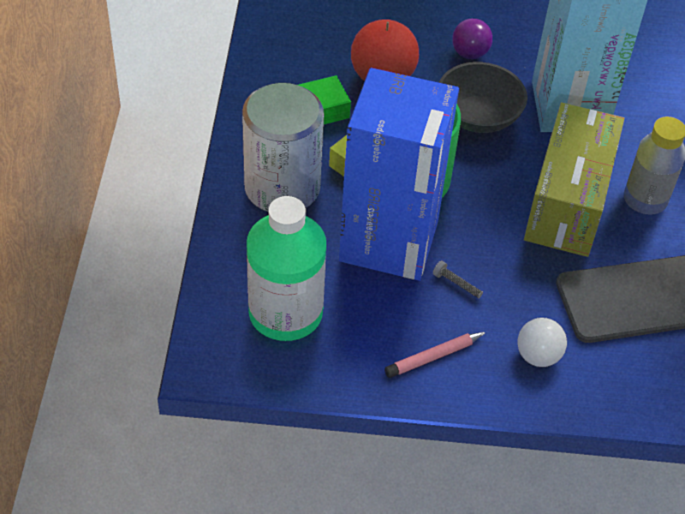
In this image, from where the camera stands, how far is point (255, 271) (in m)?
1.078

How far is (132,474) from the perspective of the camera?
172.2 centimetres

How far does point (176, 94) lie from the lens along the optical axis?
2.169 m

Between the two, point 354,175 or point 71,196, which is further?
point 71,196

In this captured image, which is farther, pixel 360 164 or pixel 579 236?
pixel 579 236

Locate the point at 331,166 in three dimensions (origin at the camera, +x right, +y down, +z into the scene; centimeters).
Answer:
(-1.1, -9.0, 126.8)

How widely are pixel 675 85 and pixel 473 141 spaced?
241 millimetres

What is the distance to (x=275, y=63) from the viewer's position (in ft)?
4.454

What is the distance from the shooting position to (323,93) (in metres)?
1.297

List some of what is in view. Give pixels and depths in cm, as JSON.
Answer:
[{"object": "bolt", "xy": [455, 279], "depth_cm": 117.6}, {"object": "bottle", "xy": [656, 167], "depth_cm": 119.8}]

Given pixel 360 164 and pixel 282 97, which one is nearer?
pixel 360 164

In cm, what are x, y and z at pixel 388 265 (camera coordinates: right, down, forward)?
(4.2, 0.8, 118.0)

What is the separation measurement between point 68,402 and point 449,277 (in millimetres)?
798

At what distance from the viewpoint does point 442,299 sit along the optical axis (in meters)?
1.174

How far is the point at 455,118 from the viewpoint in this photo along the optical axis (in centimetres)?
121.0

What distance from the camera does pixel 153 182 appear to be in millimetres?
2045

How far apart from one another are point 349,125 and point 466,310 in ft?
0.728

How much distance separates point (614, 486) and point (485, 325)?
67.9cm
